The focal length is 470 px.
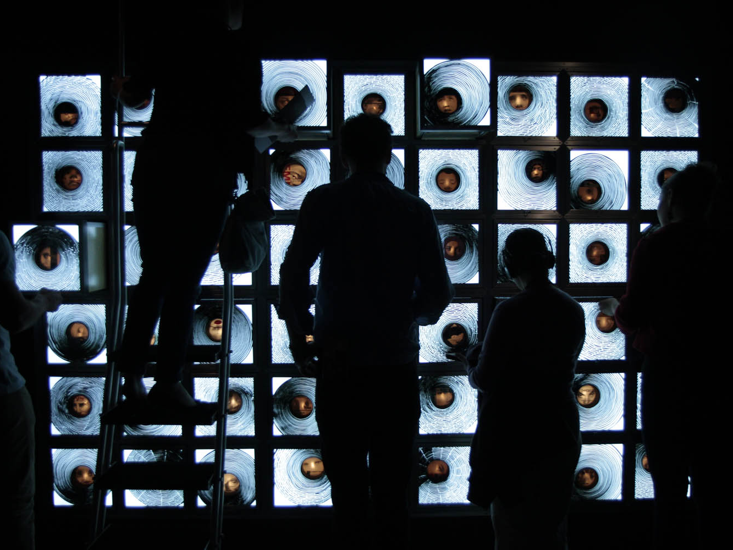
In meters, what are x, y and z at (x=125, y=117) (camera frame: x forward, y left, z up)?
(1.97, 0.99, 0.65)

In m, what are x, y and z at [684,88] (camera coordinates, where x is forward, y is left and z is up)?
(2.10, -1.45, 0.85)

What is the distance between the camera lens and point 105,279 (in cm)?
209

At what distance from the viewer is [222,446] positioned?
1.56 meters

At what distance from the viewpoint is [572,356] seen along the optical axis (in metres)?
1.42

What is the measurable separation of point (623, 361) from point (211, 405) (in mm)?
1799

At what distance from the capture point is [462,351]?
209 centimetres

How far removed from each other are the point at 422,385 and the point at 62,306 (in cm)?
163

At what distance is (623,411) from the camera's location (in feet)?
7.04

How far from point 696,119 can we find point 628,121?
324mm

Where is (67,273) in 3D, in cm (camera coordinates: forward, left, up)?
(204, 127, 1)

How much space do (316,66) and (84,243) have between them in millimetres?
1208

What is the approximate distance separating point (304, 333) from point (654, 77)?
1.97 metres

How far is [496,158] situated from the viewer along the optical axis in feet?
6.83

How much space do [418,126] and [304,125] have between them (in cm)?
48

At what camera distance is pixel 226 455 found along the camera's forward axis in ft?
6.99

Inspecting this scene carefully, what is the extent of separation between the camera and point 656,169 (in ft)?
6.90

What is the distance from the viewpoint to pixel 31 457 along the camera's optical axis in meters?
1.61
